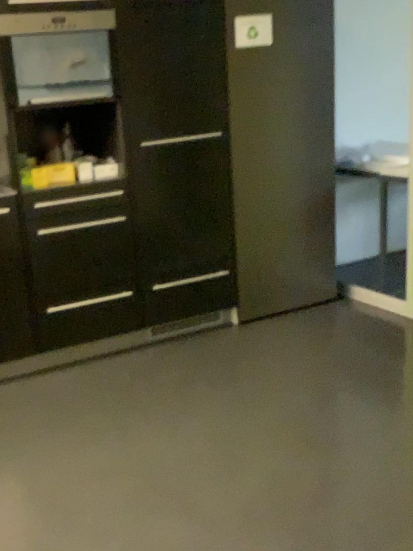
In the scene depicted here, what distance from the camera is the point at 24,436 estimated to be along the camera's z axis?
3.09 metres

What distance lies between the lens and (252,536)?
7.89 feet

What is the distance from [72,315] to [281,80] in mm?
1614

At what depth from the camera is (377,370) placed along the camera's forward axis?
3.57 m

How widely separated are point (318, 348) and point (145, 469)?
1339mm

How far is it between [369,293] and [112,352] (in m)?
1.49

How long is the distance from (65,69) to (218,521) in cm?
210

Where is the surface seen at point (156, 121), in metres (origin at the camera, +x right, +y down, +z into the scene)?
(-0.24, -0.75, 3.82)

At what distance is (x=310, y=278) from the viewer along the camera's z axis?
14.7 ft

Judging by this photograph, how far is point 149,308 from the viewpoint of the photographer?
403cm

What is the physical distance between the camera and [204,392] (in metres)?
3.44

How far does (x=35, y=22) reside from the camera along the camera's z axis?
11.2 feet

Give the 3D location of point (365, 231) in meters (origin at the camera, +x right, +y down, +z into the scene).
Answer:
(0.91, -0.25, 4.60)

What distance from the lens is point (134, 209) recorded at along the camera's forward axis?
3.86 metres

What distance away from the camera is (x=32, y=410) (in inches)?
131

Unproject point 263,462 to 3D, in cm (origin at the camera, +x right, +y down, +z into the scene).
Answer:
(20, 67, 284)
